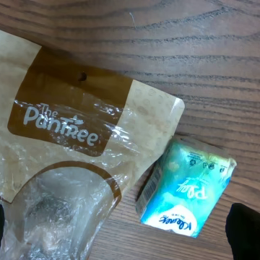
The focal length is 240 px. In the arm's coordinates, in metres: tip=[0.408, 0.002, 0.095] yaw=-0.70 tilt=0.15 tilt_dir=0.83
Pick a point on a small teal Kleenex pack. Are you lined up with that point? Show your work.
Small teal Kleenex pack: at (188, 189)
Spot straight below the gripper: (110, 143)
Gap right in the image ≈ 0.059 m
Gap up in the image ≈ -0.034 m
Image right, in the arm's axes = (cos(yaw), sin(yaw)) = (cos(-0.70), sin(-0.70)) = (0.765, -0.644)
Image up, in the arm's axes = (-sin(yaw), cos(yaw)) = (0.644, 0.765)
Move = gap right · image right + gap up · image up = 0.059 · (0.765, -0.644) + (-0.034) · (0.644, 0.765) = (0.023, -0.064) m
Target = tip + move = (0.408, 0.002) + (0.023, -0.064) = (0.431, -0.062) m
Length of the move = √(0.023² + (-0.064)²) = 0.068 m
Lined up (within 0.02 m)? 0.068 ≥ 0.02, so no
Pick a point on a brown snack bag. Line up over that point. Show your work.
Brown snack bag: at (61, 144)
Spot straight below the gripper: (110, 143)
Gap right in the image ≈ -0.035 m
Gap up in the image ≈ 0.000 m
Image right, in the arm's axes = (cos(yaw), sin(yaw)) = (cos(-0.70), sin(-0.70)) = (0.765, -0.644)
Image up, in the arm's axes = (-sin(yaw), cos(yaw)) = (0.644, 0.765)
Move = gap right · image right + gap up · image up = -0.035 · (0.765, -0.644) + 0.000 · (0.644, 0.765) = (-0.027, 0.023) m
Target = tip + move = (0.408, 0.002) + (-0.027, 0.023) = (0.381, 0.025) m
Length of the move = √((-0.027)² + 0.023²) = 0.035 m
Already lined up (within 0.02 m)? 0.035 ≥ 0.02, so no
